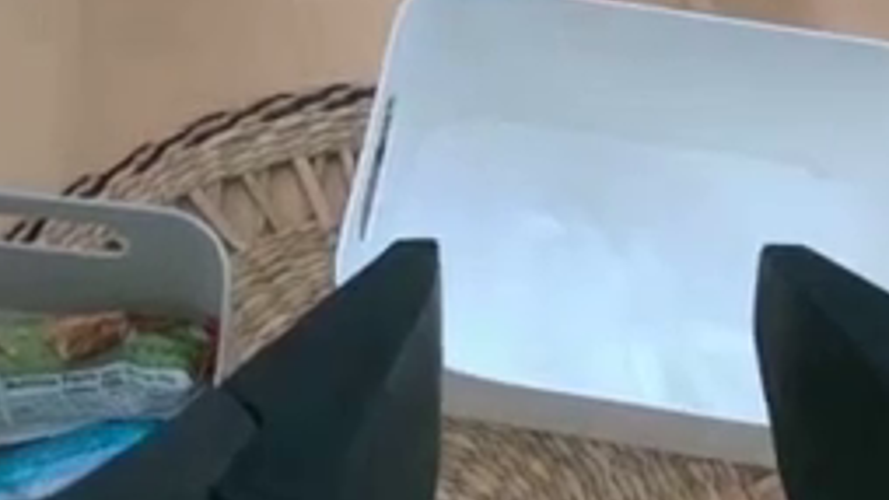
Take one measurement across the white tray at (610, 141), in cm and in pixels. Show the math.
Actual size: about 14.9 cm
Edge pixels: (632, 441), (700, 16)
Size in the image = sqrt((700 - 632)^2 + (441 - 16)^2) = 430 px
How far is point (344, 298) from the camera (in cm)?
9.3
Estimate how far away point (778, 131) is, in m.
0.44
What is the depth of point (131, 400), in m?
0.37
